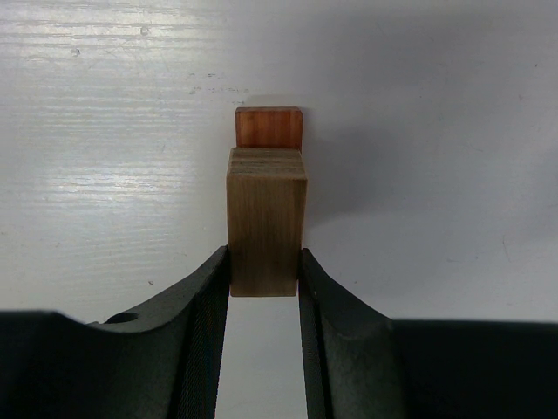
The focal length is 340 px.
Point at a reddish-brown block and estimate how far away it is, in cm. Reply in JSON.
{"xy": [268, 128], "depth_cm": 15.3}
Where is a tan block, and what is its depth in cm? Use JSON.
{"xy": [266, 223], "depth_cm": 13.6}
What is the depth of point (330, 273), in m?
0.20
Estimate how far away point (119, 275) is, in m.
0.19
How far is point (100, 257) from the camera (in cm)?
18.7
